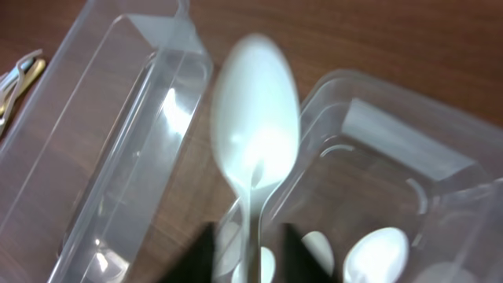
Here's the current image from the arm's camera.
From what the wrist cam shows, up or down to be dead-on the white plastic utensil @ <376, 259>?
=> The answer is down.
Right or left: which way to slide the gripper toward the white plastic utensil @ <376, 259>?
=> Going by the photo, right.
Along the approach vector, what's the offset from the TCP to the white plastic utensil @ <376, 259>? Round it.
=> Still 8 cm.
